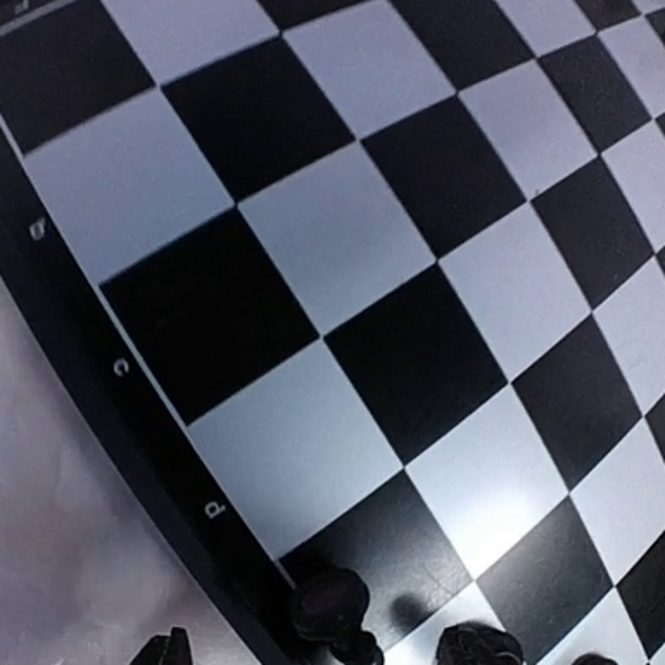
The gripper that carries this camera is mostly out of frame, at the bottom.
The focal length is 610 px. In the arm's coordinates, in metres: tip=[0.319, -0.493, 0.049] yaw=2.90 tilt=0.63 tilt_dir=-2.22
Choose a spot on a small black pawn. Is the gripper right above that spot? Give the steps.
Small black pawn: pixel (332, 600)
Where the gripper would land: (287, 631)
Error right in the image ≈ 0.008 m
Error up in the image ≈ 0.007 m
Image right, in the arm's axes = (cos(yaw), sin(yaw)) = (cos(2.90), sin(2.90)) = (-0.971, 0.239)
Image up, in the arm's axes = (-sin(yaw), cos(yaw)) = (-0.239, -0.971)
Move = error right * image right + error up * image up = 0.008 * (-0.971, 0.239) + 0.007 * (-0.239, -0.971) = (-0.009, -0.005) m
Target = tip + move = (0.319, -0.493) + (-0.009, -0.005) = (0.310, -0.498) m
Length of the move = sqrt((-0.009)^2 + (-0.005)^2) = 0.010 m
Lined up (within 0.02 m)? 0.010 < 0.02, so yes
